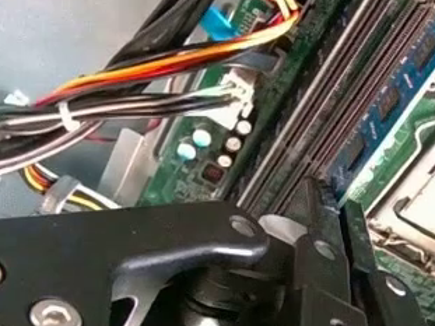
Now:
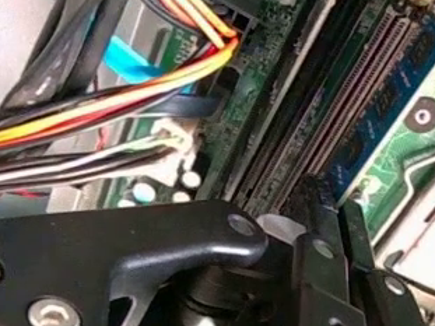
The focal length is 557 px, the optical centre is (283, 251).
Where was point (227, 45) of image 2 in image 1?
[291, 16]
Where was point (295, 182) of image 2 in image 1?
[327, 134]
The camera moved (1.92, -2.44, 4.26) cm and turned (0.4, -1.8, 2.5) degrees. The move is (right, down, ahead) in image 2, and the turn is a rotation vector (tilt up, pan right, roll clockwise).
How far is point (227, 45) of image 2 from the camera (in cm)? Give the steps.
In image 1: (291, 16)
Lens distortion: small
Without the rotation = (291, 16) rotated by (-0.4, 1.8, -2.5) degrees = (298, 20)
Disparity in x = 298 - 227 = 71 px
Pixels from centre = 298 - 283 = 15 px
Depth = (focal length * move right - pixels from centre * move ahead) / disparity = (557 * 1.92 - 15 * 4.26) / 71 = (1069.44 - 63.9) / 71 = 1005.54 / 71 = 14.2 cm
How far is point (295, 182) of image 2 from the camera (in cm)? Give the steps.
In image 1: (327, 134)
Lens distortion: small
Without the rotation = (327, 134) rotated by (-0.4, 1.8, -2.5) degrees = (339, 136)
Disparity in y = 136 - 182 = -46 px
Pixels from centre = 136 - 251 = -115 px
Depth = (focal length * move down - pixels from centre * move ahead) / disparity = (557 * (-2.44) - (-115) * 4.26) / (-46) = (-1359.08 - (-489.9)) / (-46) = -869.18 / (-46) = 18.9 cm
